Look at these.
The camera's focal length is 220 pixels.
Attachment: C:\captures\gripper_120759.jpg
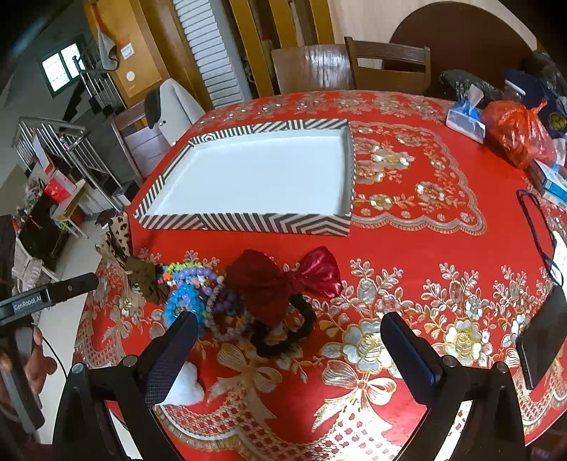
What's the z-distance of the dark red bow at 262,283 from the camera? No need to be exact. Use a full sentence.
From where the picture was taken, the dark red bow at 262,283 is about 19 cm away.
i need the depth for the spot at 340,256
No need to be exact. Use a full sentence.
Looking through the camera, the spot at 340,256 is about 23 cm away.
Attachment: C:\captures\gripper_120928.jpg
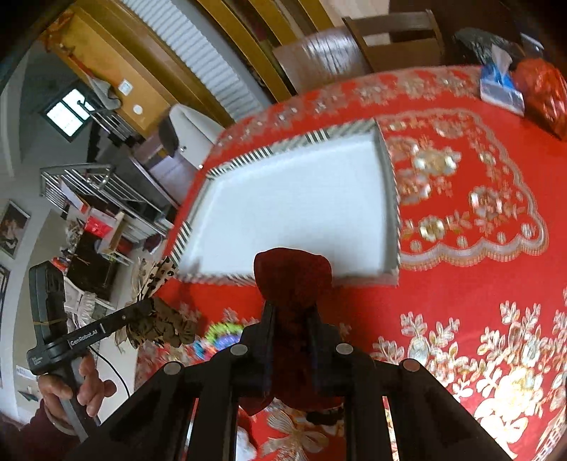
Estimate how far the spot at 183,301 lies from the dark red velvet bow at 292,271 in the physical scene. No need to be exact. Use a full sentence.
The direct distance between the dark red velvet bow at 292,271 and the spot at 183,301 works out to 26 cm.
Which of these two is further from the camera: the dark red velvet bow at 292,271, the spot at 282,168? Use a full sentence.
Of the dark red velvet bow at 292,271 and the spot at 282,168, the more distant from the viewpoint is the spot at 282,168.
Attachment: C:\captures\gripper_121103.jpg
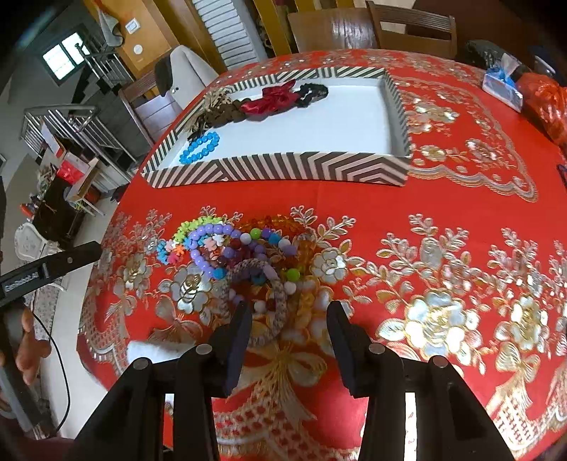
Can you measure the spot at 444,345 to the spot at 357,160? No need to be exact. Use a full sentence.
distance from the spot at 444,345 to the spot at 357,160 is roughly 15 cm
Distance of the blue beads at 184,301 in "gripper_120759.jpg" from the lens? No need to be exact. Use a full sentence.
The distance between the lens and the blue beads at 184,301 in "gripper_120759.jpg" is 23 cm.
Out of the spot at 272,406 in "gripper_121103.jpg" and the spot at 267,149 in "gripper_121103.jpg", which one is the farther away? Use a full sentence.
Of the spot at 272,406 in "gripper_121103.jpg" and the spot at 267,149 in "gripper_121103.jpg", the one farther from the camera is the spot at 267,149 in "gripper_121103.jpg".
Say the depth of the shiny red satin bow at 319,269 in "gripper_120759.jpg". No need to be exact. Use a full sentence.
The camera sees the shiny red satin bow at 319,269 in "gripper_120759.jpg" at a depth of 20 cm.
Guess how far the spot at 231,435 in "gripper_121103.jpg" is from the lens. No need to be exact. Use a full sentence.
The spot at 231,435 in "gripper_121103.jpg" lies at roughly 12 cm from the camera.
